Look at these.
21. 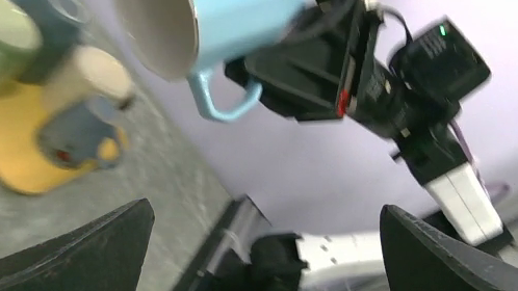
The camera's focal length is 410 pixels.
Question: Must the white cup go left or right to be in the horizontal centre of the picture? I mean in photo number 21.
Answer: right

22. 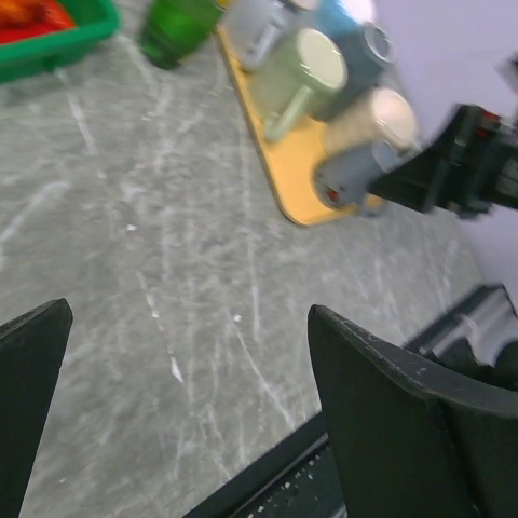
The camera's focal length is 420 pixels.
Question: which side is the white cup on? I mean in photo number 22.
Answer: right

